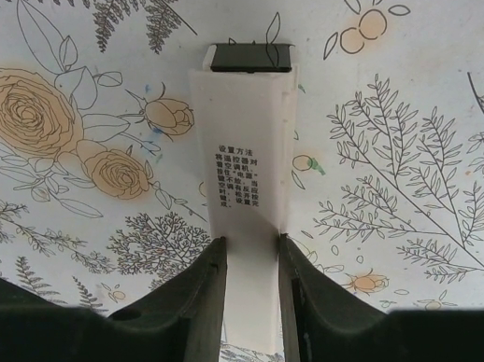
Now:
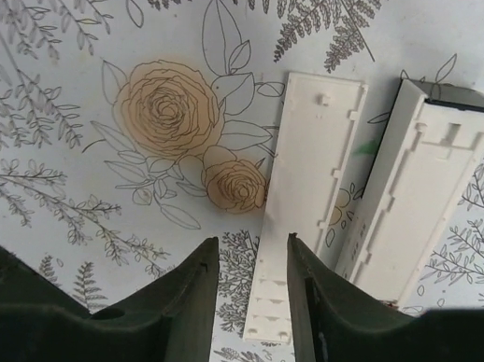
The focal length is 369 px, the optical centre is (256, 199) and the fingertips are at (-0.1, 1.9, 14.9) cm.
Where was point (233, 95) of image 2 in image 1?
[78, 91]
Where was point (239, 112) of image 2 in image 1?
[90, 105]
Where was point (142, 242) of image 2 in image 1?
[58, 234]
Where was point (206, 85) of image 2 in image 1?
[49, 85]
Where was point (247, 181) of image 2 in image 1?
[126, 168]
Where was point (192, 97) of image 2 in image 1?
[42, 98]
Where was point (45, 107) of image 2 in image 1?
out of view
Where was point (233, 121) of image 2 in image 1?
[88, 115]
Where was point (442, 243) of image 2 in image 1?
[339, 203]
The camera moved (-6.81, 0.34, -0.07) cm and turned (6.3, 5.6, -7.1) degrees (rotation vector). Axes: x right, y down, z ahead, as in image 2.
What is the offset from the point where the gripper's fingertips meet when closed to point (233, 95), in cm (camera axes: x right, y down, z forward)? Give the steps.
Match in image 1: (78, 91)
Lens distortion: small
With the camera's turn undone = (78, 91) rotated by (-6.3, -5.6, 7.1) degrees = (50, 106)
Shift in x = 50 - 233 = -183 px
Pixels from centre = 50 - 256 = -206 px
Depth = (focal length × move right - pixels from centre × move ahead) / shift = (369 × (-6.81) - (-206) × (-0.07)) / (-183) = (-2512.89 - 14.42) / (-183) = -2527.31 / (-183) = 13.8 cm
Right of the camera = (x - centre x) × depth / focal length = (233 - 256) × 13.8 / 369 = -0.9 cm
Down from the camera = (y - centre y) × depth / focal length = (95 - 199) × 13.8 / 369 = -3.9 cm
Offset = (right, down, depth) - fingertips = (-0.9, -3.9, 13.8) - (-0.1, 1.9, 14.9) = (-0.8, -5.8, -1.1) cm
If I closed now, would that point be between the fingertips? no
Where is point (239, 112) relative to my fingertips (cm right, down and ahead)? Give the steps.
Match in image 1: (90, 105)
Lens distortion: small
With the camera's turn undone = (90, 105) rotated by (-6.3, -5.6, 7.1) degrees = (60, 121)
Shift in x = 60 - 239 = -179 px
Pixels from centre = 60 - 256 = -196 px
Depth = (focal length × move right - pixels from centre × move ahead) / shift = (369 × (-6.81) - (-196) × (-0.07)) / (-179) = (-2512.89 - 13.72) / (-179) = -2526.61 / (-179) = 14.1 cm
Right of the camera = (x - centre x) × depth / focal length = (239 - 256) × 14.1 / 369 = -0.6 cm
Down from the camera = (y - centre y) × depth / focal length = (112 - 199) × 14.1 / 369 = -3.3 cm
Offset = (right, down, depth) - fingertips = (-0.6, -3.3, 14.1) - (-0.1, 1.9, 14.9) = (-0.5, -5.2, -0.8) cm
If I closed now, would that point be between the fingertips? no
